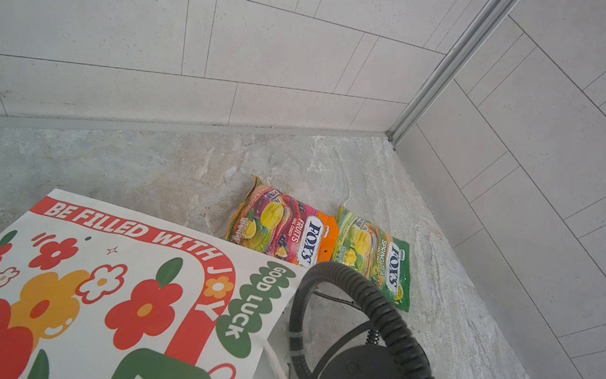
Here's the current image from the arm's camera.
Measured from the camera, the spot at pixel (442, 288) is five hundred eighty-two millimetres away.
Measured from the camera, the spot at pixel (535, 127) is six hundred one millimetres away.
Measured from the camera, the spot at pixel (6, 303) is one hundred seventy-three millimetres away.
